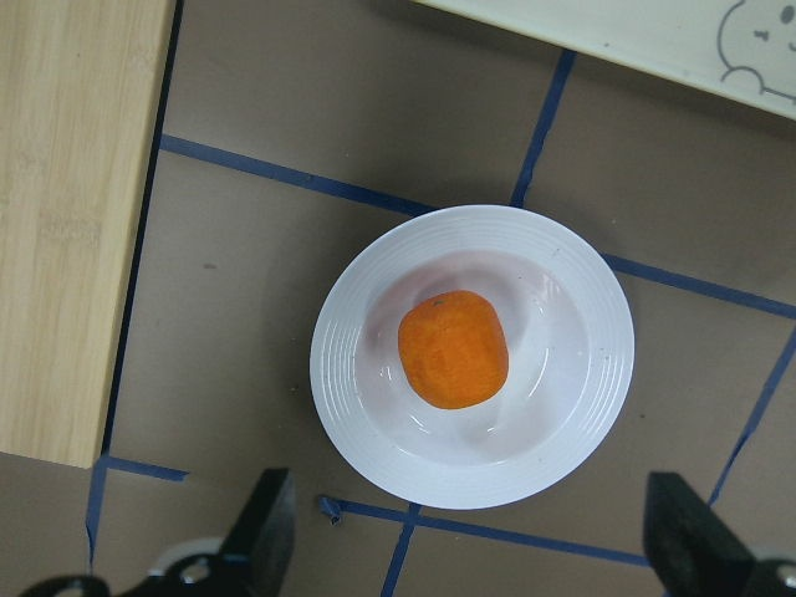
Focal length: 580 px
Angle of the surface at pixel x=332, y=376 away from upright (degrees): 69
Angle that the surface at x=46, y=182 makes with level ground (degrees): 2
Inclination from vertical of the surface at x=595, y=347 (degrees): 80
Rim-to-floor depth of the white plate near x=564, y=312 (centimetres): 2.9
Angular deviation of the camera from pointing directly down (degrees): 17
